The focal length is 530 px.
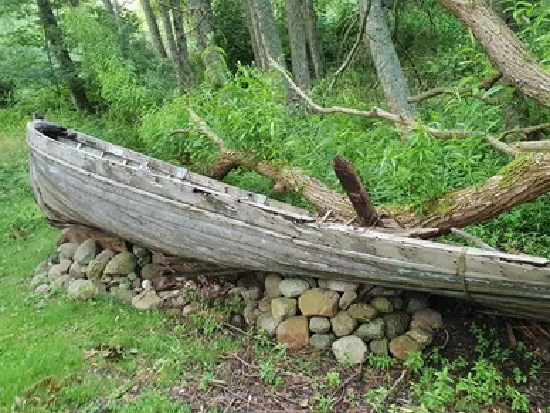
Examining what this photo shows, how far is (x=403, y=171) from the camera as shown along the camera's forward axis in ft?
12.1

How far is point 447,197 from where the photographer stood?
3687 millimetres

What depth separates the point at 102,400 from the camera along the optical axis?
11.0ft

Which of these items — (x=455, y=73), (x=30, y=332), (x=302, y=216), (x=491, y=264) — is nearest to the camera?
(x=491, y=264)

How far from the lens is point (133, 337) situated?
4.05 metres

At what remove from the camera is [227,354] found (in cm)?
372

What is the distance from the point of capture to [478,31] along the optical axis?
171 inches

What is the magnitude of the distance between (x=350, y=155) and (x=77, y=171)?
241 cm

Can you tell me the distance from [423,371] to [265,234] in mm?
1343

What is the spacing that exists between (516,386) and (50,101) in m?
12.9

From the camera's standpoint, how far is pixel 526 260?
2.81 metres

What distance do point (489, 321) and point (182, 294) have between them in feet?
7.98

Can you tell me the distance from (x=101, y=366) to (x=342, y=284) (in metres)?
1.76

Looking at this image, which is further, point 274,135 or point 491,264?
point 274,135

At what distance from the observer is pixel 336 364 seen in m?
3.49

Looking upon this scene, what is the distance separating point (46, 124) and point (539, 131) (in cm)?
503

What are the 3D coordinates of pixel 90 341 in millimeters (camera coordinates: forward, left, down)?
(4062, 1385, 1011)

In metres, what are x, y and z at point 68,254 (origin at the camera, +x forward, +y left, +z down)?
(5.40, 2.05, 0.48)

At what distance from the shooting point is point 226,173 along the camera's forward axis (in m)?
5.55

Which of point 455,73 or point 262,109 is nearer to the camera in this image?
point 262,109

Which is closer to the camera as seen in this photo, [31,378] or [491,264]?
[491,264]

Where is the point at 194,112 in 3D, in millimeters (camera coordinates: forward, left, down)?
(5524, 821, -964)

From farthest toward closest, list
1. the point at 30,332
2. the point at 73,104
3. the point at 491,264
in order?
the point at 73,104 → the point at 30,332 → the point at 491,264
